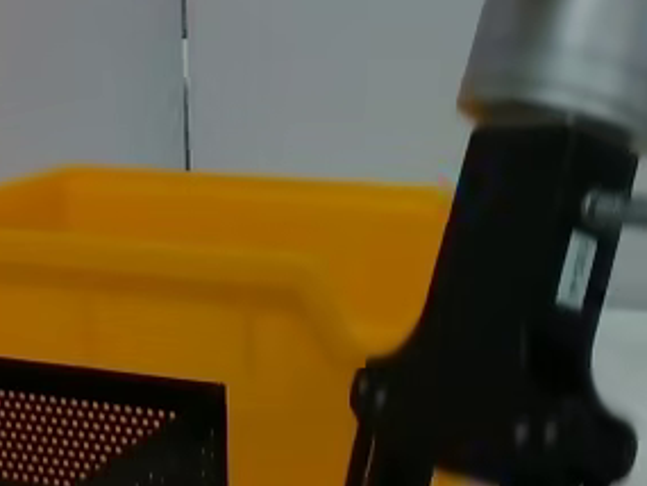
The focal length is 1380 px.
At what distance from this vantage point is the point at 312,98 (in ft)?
2.97

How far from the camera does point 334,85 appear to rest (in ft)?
2.94

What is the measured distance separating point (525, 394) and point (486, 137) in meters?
0.07

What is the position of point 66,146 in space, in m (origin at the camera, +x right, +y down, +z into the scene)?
(-0.149, -0.056, 0.804)

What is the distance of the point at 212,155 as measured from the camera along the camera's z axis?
0.94m

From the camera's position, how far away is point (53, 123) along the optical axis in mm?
789

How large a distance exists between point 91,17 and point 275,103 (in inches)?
5.82

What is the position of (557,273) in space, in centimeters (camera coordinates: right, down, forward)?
(5.4, 0.7, 32.0)

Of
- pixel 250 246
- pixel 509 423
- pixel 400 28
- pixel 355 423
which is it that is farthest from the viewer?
pixel 400 28

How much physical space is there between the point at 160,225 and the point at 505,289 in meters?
0.30

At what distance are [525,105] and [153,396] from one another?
0.396 ft

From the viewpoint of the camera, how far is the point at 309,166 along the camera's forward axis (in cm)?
91.6

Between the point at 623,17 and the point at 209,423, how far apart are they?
13.9 cm

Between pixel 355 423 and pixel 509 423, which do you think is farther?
pixel 355 423

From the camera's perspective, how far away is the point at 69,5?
0.80 meters

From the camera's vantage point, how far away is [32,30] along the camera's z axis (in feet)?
2.50

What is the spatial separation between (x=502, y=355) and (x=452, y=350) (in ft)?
0.05

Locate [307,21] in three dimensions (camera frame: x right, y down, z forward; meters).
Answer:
(-0.010, -0.144, 0.894)

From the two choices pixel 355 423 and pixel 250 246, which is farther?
pixel 250 246

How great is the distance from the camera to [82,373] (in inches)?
14.42

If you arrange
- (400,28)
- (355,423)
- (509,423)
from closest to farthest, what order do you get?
(509,423) → (355,423) → (400,28)

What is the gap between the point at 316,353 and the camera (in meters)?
0.45

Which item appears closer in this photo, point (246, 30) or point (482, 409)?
point (482, 409)
